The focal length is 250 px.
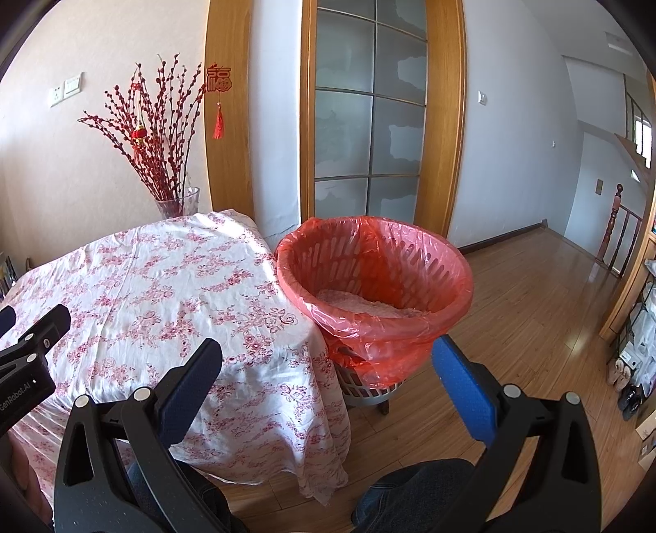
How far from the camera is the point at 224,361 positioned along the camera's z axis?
207 millimetres

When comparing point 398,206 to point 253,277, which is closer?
point 253,277

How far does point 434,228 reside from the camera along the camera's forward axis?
1.61 m

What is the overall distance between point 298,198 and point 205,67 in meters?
0.66

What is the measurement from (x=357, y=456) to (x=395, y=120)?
169.1cm

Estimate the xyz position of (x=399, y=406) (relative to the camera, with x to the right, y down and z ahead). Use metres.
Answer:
(0.272, 0.524, 0.814)

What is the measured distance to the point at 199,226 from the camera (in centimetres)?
45.6

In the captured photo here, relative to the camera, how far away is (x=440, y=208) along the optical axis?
59.30 inches

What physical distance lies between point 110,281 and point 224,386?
273 millimetres

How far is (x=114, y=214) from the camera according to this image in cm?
69.1

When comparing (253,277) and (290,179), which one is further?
(290,179)

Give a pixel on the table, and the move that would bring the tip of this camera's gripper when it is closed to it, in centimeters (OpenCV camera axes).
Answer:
[164, 287], offset (-22.3, -0.8, 16.5)

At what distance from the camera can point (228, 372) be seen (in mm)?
208

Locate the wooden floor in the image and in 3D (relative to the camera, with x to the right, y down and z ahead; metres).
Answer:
[533,312], at (1.354, 0.299, 1.231)

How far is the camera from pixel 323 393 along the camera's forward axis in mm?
300

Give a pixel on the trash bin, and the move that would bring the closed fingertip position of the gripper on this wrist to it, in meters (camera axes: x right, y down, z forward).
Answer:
[374,287], offset (0.096, 0.006, 0.382)

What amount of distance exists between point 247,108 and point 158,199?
0.46 metres

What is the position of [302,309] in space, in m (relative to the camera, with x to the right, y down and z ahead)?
(-0.027, 0.046, 0.270)

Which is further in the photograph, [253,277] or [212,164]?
[212,164]

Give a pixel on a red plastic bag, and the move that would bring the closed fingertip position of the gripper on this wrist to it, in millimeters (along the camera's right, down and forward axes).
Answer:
(414, 332), offset (86, 30, 108)

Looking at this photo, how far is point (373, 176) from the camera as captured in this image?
147.2 cm
